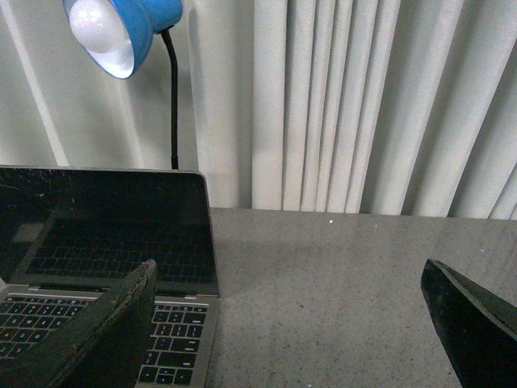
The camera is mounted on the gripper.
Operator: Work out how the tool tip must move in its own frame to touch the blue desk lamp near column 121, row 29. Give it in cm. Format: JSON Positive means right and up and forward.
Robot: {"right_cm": -16.2, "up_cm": 5.4, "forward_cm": 32.5}
